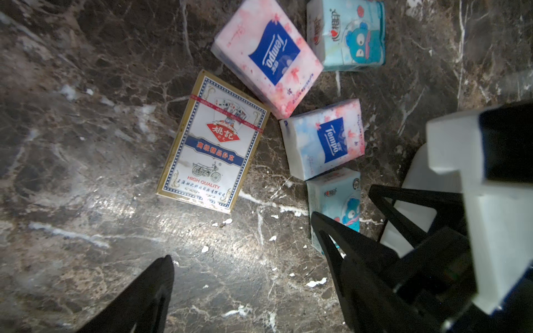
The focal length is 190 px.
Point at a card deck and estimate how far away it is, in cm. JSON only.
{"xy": [213, 141], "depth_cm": 13.9}
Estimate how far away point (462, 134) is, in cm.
8.7
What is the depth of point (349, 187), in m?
0.184
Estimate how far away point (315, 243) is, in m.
0.212
